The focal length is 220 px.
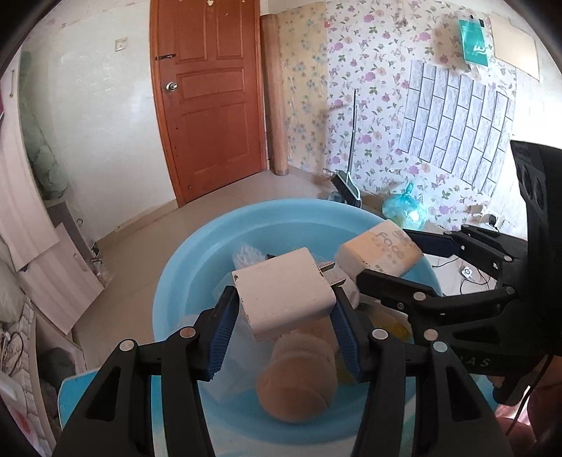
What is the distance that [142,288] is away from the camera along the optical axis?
92.8 centimetres

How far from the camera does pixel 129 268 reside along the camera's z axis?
3.362 ft

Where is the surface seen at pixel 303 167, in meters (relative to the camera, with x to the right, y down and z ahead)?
(0.181, -0.574, 1.749)

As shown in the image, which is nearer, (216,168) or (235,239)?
(235,239)

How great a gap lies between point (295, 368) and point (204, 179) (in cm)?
166.6

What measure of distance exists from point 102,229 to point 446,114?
2221 millimetres

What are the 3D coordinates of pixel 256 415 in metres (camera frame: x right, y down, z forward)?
(-0.014, 0.100, 0.088)

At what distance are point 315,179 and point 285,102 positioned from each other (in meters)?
0.704

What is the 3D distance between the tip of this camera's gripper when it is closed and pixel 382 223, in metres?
0.101

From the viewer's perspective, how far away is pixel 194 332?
7.6cm

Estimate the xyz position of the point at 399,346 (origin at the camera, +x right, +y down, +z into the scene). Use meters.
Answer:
(0.044, 0.041, 0.064)

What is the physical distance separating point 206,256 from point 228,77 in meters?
1.601

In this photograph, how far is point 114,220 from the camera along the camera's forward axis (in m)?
1.148

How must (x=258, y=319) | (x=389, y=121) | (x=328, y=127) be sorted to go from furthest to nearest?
(x=328, y=127) → (x=389, y=121) → (x=258, y=319)

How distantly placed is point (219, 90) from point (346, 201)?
1212 mm

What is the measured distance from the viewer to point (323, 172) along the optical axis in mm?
1626

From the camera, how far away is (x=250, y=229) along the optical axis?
25.8 cm

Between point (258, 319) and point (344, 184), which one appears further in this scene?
point (344, 184)

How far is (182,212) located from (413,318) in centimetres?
157.9

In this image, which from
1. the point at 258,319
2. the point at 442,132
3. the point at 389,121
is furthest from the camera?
the point at 389,121

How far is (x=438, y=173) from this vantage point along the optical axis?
976mm

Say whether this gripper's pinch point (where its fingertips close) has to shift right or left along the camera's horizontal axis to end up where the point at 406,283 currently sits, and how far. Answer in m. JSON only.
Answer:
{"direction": "right", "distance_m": 0.072}

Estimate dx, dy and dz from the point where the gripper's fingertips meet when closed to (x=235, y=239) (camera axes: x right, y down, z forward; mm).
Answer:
(-54, -30, 117)

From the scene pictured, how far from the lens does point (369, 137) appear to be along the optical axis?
1.204m

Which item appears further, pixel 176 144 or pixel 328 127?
pixel 328 127

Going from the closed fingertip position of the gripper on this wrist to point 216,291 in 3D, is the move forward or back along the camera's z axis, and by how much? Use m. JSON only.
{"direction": "forward", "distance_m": 0.082}

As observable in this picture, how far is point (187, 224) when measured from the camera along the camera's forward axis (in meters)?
1.335
